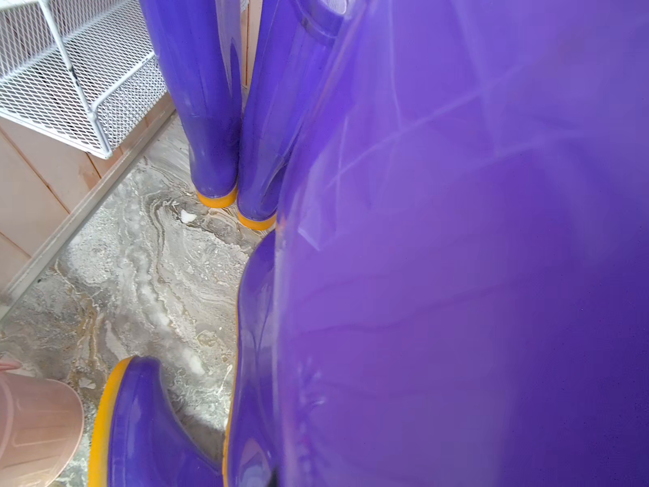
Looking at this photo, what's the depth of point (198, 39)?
0.202 metres
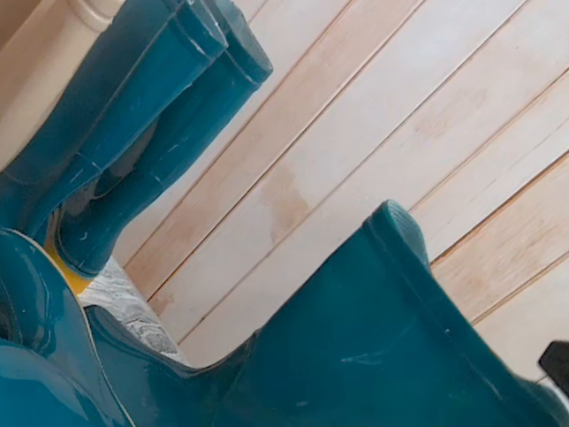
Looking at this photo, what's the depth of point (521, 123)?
0.633 metres
